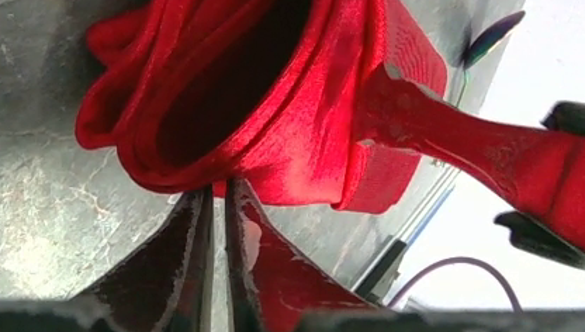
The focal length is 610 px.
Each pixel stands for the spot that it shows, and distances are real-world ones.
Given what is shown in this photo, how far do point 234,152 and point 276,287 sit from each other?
4.7cm

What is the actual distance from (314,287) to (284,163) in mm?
62

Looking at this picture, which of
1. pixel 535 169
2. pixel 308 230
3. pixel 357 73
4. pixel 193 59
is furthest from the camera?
pixel 308 230

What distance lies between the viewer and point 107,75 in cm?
11.9

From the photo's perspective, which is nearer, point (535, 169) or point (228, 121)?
point (535, 169)

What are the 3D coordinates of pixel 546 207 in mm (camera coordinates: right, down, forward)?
(38, 6, 99)

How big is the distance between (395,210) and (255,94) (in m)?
0.40

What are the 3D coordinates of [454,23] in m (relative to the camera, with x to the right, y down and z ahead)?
(0.102, -0.091, 0.391)

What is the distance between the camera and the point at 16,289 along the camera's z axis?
0.14 m

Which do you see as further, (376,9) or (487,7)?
(487,7)

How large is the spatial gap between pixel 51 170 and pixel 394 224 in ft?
1.45

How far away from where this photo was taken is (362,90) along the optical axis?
0.14 m

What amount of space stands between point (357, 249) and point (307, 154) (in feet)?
1.04

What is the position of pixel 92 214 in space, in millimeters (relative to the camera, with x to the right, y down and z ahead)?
(-51, 12, 151)

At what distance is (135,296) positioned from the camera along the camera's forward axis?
0.256 feet

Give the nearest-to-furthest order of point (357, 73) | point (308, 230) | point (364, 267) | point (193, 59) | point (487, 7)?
point (193, 59) → point (357, 73) → point (308, 230) → point (487, 7) → point (364, 267)

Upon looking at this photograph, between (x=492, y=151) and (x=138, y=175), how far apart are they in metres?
0.07

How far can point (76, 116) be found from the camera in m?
0.13

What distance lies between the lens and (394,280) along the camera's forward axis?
62.5cm

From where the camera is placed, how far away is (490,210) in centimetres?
78.7

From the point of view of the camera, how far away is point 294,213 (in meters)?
0.29

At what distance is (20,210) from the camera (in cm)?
12.6

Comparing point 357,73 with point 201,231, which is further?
point 357,73
